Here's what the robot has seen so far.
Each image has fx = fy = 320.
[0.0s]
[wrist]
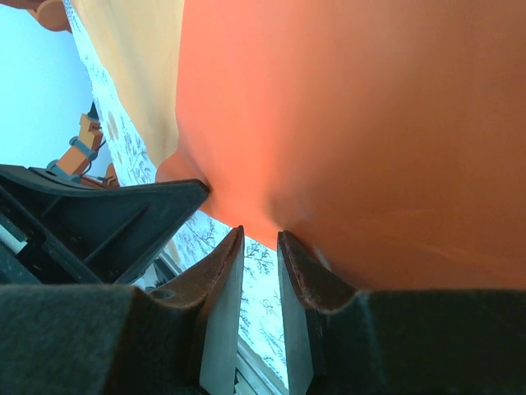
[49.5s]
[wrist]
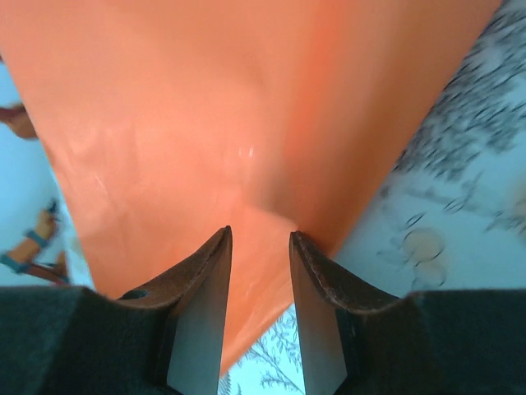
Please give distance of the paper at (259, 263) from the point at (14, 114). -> ~55.3 cm
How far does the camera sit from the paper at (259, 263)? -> ~17.6 cm
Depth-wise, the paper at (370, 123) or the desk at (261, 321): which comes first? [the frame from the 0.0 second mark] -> the paper
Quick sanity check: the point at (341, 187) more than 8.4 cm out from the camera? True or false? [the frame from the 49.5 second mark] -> true
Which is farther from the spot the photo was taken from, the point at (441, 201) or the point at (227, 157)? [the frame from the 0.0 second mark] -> the point at (227, 157)
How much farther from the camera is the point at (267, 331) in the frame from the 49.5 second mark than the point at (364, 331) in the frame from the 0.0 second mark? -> 14.4 cm
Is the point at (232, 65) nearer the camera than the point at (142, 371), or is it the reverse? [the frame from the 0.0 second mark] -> the point at (142, 371)
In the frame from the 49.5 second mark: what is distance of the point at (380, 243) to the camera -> ~12.1 cm
